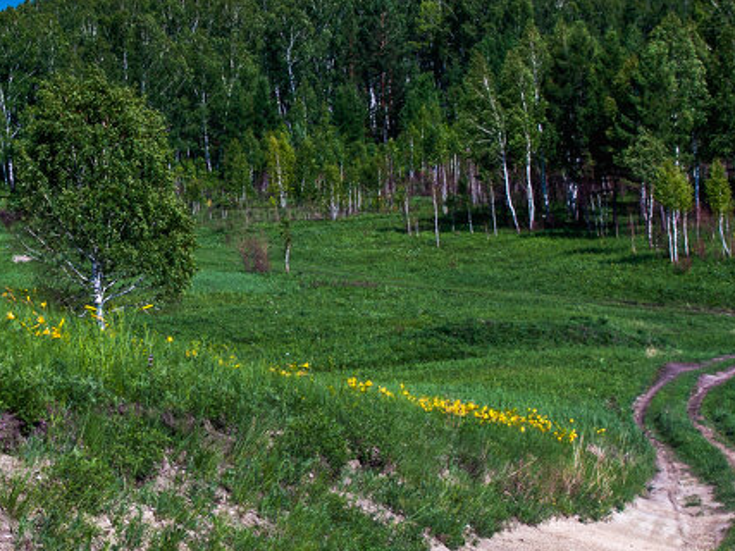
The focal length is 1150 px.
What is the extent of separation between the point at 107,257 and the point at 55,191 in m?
3.07

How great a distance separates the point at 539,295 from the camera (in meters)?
74.7

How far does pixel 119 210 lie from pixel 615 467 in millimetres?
20703

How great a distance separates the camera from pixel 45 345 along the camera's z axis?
11.1 meters

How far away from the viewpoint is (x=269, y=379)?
1407 cm

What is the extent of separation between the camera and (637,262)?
83211mm

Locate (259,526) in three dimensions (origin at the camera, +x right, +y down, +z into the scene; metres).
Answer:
(-1.03, 2.33, 10.72)

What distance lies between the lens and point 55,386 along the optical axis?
33.9 feet

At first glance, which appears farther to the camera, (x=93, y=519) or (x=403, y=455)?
(x=403, y=455)

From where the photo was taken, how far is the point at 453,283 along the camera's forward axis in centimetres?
7855

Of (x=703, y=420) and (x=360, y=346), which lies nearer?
(x=703, y=420)

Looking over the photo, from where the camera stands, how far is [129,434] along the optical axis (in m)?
10.5

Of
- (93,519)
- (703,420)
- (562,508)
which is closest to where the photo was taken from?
(93,519)

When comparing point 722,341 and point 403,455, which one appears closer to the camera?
point 403,455

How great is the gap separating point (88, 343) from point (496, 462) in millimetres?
7883

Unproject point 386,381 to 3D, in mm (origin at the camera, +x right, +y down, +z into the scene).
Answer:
(520, 3716, 41183)

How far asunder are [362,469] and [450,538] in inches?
48.8

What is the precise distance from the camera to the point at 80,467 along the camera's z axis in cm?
933

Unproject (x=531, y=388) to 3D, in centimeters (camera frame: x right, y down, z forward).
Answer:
(546, 391, 4179)

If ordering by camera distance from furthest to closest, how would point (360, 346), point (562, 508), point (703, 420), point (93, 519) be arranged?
point (360, 346) → point (703, 420) → point (562, 508) → point (93, 519)

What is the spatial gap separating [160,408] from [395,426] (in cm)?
457

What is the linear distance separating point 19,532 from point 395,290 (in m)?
64.8

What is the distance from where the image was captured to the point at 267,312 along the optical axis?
59.3 meters
